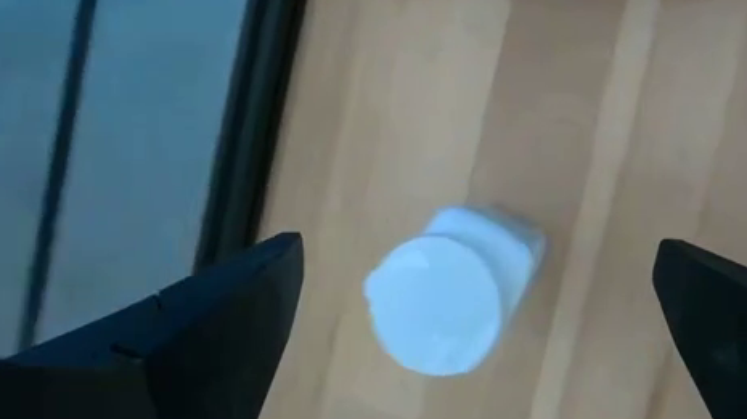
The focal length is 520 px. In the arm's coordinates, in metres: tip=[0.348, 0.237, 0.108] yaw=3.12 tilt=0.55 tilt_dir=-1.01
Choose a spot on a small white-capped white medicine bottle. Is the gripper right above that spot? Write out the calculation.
Small white-capped white medicine bottle: pixel (445, 299)
Going straight down, the gripper lands at: (519, 251)
Offset right in the picture ≈ -0.018 m
Offset up in the picture ≈ -0.012 m
Picture right, in the arm's axes = (cos(yaw), sin(yaw)) = (cos(3.12), sin(3.12)) = (-1.000, 0.022)
Picture up, in the arm's axes = (-sin(yaw), cos(yaw)) = (-0.022, -1.000)
Move = offset right · picture right + offset up · picture up = -0.018 · (-1.000, 0.022) + (-0.012) · (-0.022, -1.000) = (0.018, 0.012) m
Target = tip + move = (0.348, 0.237) + (0.018, 0.012) = (0.366, 0.249) m
Length of the move = √(0.018² + 0.012²) = 0.022 m
Lined up (within 0.02 m)? 0.022 ≥ 0.02, so no
